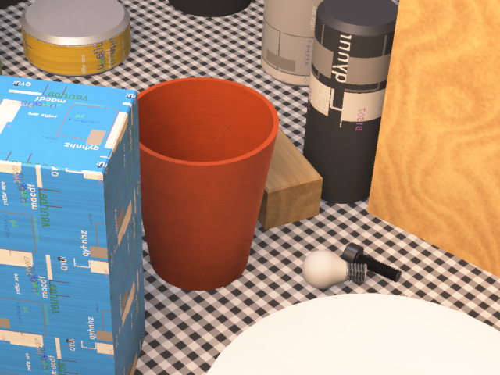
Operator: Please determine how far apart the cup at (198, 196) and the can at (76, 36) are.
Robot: 26.8cm
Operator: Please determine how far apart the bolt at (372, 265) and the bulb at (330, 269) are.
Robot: 3.3cm
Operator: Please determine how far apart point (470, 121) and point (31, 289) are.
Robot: 26.7cm
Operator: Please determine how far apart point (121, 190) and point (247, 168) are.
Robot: 10.0cm
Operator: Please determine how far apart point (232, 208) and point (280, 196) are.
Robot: 8.2cm
